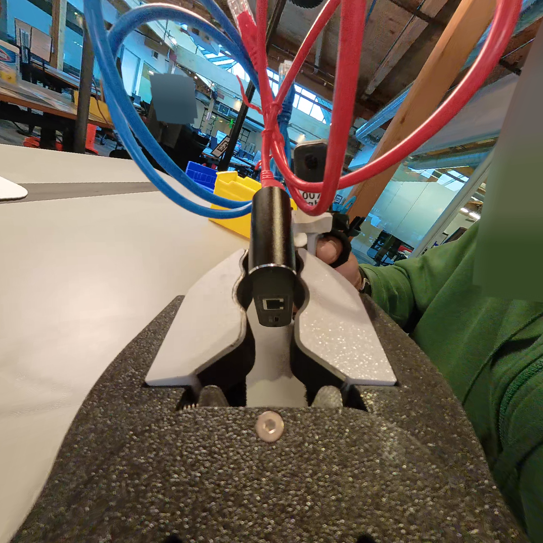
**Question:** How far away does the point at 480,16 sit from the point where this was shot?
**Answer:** Measured from the camera, the point at 480,16 is 129.3 cm away.

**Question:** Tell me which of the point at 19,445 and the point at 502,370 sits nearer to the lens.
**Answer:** Between the point at 19,445 and the point at 502,370, the one closer to the camera is the point at 19,445.

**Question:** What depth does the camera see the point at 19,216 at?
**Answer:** The point at 19,216 is at a depth of 25.2 cm.

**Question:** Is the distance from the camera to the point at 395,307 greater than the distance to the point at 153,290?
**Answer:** Yes

